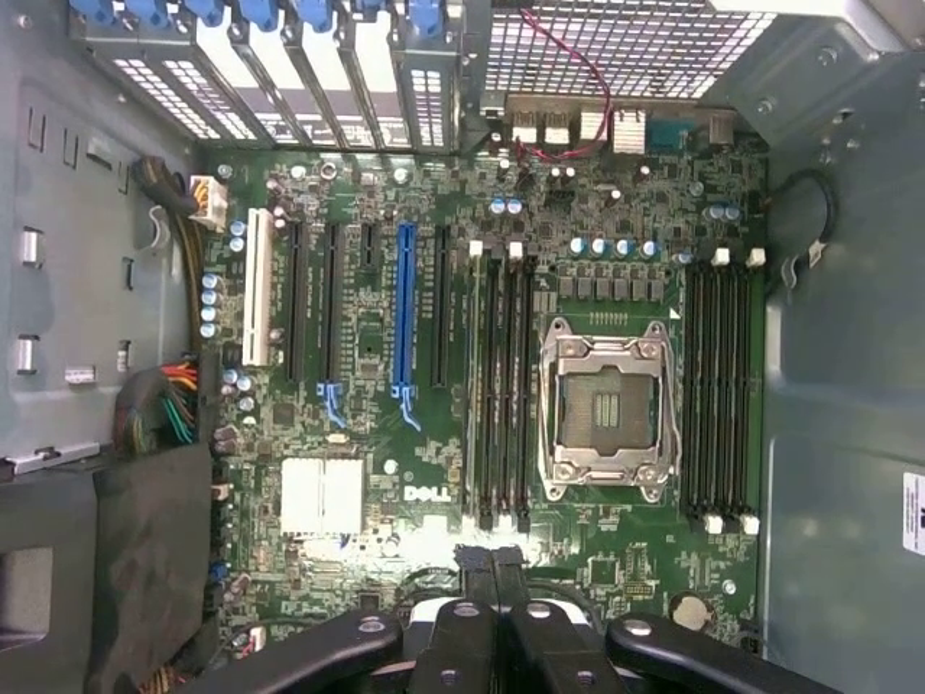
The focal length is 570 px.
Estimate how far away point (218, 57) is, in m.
0.228
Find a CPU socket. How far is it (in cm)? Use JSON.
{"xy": [609, 430], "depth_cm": 32.2}
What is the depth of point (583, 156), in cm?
32.7
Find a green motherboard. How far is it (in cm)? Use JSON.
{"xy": [406, 412], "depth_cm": 31.4}
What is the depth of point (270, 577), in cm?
32.0
